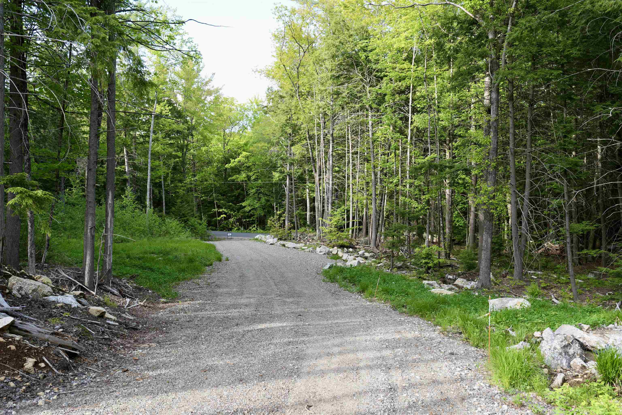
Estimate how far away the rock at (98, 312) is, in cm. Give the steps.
Opposite edges: (88, 311), (105, 312)
True size ≈ 24.2 cm
Size in the image = sqrt((105 - 88)^2 + (312 - 311)^2) = 17 px
Focal length ≈ 540 px
Depth = focal length * true size / size in the image = 540 * 24.2 / 17 = 768.7 cm
